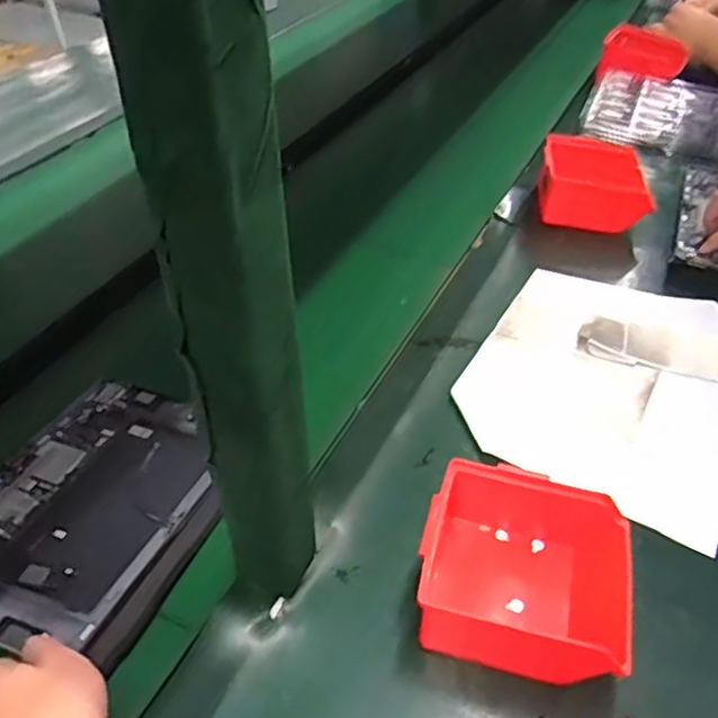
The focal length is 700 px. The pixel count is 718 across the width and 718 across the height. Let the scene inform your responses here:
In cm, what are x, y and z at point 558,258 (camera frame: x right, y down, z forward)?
(25.8, -13.0, 90.7)

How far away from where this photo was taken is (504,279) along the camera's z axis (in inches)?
33.76

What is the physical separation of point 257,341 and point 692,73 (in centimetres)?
129.0

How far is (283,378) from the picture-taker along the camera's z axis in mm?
371

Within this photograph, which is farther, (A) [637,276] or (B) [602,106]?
(B) [602,106]

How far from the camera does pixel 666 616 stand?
0.500 meters

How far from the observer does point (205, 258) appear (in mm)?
310

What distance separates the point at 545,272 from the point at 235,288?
55.4 centimetres

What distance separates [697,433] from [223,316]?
48.8 centimetres

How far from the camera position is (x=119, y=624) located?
461 millimetres

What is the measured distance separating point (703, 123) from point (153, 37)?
1145mm

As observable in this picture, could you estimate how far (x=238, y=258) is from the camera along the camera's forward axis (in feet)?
1.009

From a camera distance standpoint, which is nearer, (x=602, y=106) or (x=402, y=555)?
(x=402, y=555)

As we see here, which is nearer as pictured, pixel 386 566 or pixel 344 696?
pixel 344 696

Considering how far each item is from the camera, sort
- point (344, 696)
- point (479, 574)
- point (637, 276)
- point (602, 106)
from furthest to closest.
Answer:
point (602, 106) > point (637, 276) > point (479, 574) > point (344, 696)

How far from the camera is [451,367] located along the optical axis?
681 millimetres

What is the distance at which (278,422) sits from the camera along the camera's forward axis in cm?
38.3

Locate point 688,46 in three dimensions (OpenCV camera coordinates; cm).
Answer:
(63.4, -60.1, 135.0)

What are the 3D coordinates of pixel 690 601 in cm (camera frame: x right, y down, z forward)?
(24.2, 17.7, 51.1)

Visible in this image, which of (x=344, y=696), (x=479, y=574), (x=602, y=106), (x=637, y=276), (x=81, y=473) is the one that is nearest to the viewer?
(x=344, y=696)

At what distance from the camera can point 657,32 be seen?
4.456 feet

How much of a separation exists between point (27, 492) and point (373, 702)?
307 mm

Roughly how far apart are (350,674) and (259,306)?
0.895 feet
